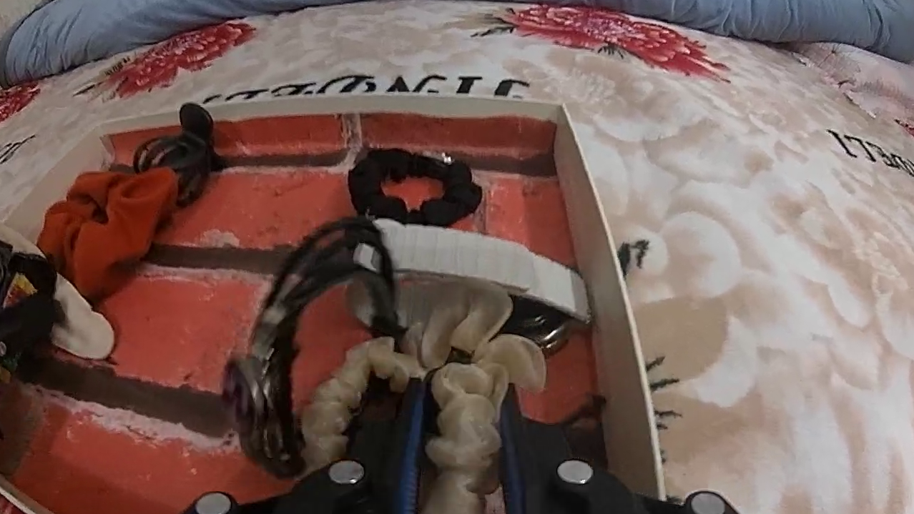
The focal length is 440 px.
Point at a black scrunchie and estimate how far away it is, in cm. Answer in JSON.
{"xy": [382, 167], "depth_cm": 20.8}
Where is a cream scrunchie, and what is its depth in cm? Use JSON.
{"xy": [465, 319], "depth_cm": 14.0}
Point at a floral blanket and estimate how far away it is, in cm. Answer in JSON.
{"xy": [823, 264], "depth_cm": 17.8}
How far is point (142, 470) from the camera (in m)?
0.11
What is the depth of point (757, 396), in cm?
13.6
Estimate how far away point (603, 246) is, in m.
0.15
